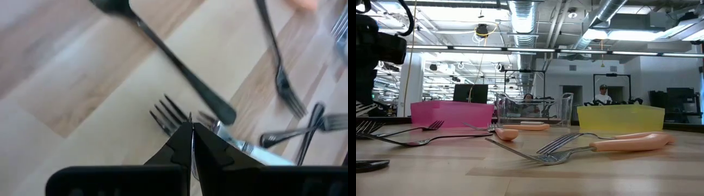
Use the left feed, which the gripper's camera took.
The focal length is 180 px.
Work out which of the spot at column 134, row 49 and the spot at column 43, row 104 is closer to the camera. Answer in a sentence.
=> The spot at column 43, row 104 is the nearer one.
Guess how far the silver fork at column 171, row 116 is from the lens. Answer in a sentence.
=> The camera is 15.3 centimetres from the silver fork at column 171, row 116.
I'd like the distance from the camera to the spot at column 304, row 88. Answer in a sentence.
=> It's 22.9 centimetres away.
How far are the silver fork at column 171, row 116 and the spot at column 23, row 132 from each other? Answer in a sentence.
=> The distance is about 10.3 centimetres.
what depth is the spot at column 28, row 177 at
Tell me briefly.
=> Around 11.3 centimetres.
What's the spatial distance between the spot at column 134, row 49 and the spot at column 96, row 171? Tell me briefly.
=> About 11.9 centimetres apart.
What depth does the camera see the spot at column 96, row 171 at? Tell me briefly.
=> 3.5 centimetres, roughly.
what is distance of the spot at column 144, row 54 to the camera
Tell me briefly.
=> 14.3 centimetres, roughly.
